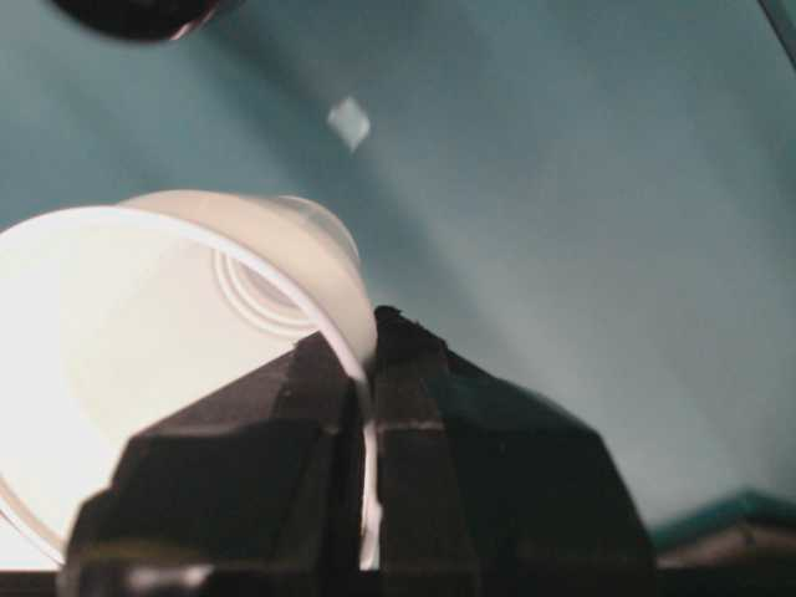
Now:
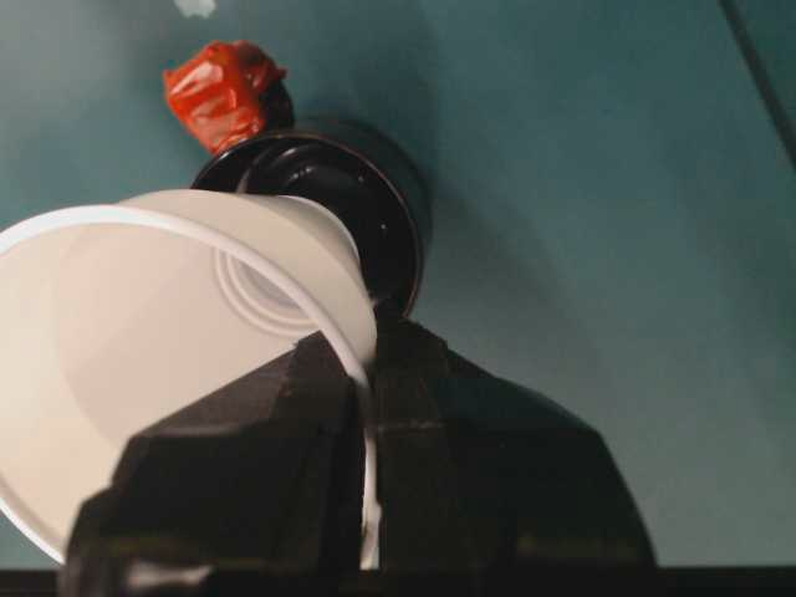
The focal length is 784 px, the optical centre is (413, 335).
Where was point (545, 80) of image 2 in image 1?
out of view
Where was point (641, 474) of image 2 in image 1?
[540, 140]
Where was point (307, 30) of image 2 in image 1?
out of view
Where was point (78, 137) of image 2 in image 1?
out of view
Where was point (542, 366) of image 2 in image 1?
[429, 38]
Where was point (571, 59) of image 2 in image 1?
out of view
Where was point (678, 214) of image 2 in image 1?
out of view
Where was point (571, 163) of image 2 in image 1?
out of view
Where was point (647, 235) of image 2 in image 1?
out of view
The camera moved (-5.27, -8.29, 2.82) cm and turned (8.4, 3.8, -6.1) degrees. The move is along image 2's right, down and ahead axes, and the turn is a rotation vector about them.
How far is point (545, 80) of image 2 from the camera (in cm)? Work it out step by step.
Match in image 1: out of view, so can't triangulate
Depth by eye ≈ 25.8 cm
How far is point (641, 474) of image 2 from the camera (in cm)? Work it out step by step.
Match in image 1: (540, 140)
Lens distortion: small
Corrected for the turn = (540, 140) rotated by (-8.4, -3.8, 6.1) degrees = (498, 271)
Disparity in y = 271 − 474 = -203 px
Pixels from centre = 271 − 335 = -64 px
Depth = (focal length × move down − pixels from centre × move ahead) ÷ disparity = (784 × (-8.29) − (-64) × 2.82) ÷ (-203) = (-6499.36 − (-180.48)) ÷ (-203) = -6318.88 ÷ (-203) = 31.1 cm
